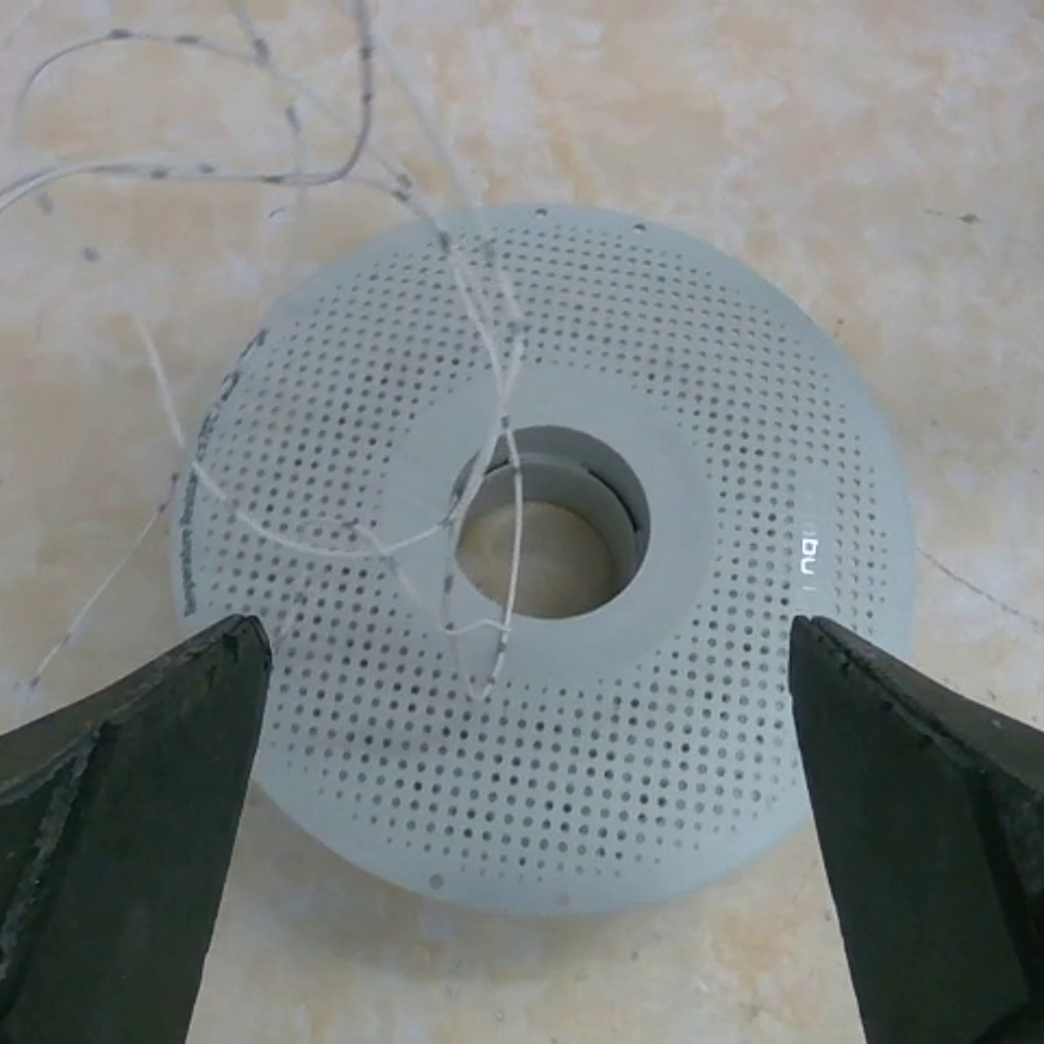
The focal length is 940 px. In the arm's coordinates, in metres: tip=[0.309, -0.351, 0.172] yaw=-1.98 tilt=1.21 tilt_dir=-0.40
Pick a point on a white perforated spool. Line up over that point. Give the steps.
White perforated spool: pixel (577, 794)
Spot straight below the gripper: (535, 721)
Gap right in the picture ≈ 0.011 m
Gap up in the picture ≈ -0.017 m
Picture right, in the arm's axes = (cos(yaw), sin(yaw)) = (cos(-1.98), sin(-1.98)) = (-0.398, -0.917)
Picture up, in the arm's axes = (-sin(yaw), cos(yaw)) = (0.917, -0.398)
Move = gap right · picture right + gap up · picture up = 0.011 · (-0.398, -0.917) + (-0.017) · (0.917, -0.398) = (-0.020, -0.003) m
Target = tip + move = (0.309, -0.351) + (-0.020, -0.003) = (0.289, -0.354) m
Length of the move = √((-0.020)² + (-0.003)²) = 0.02022 m
Already lined up (within 0.02 m)? 0.02022 ≥ 0.02, so no
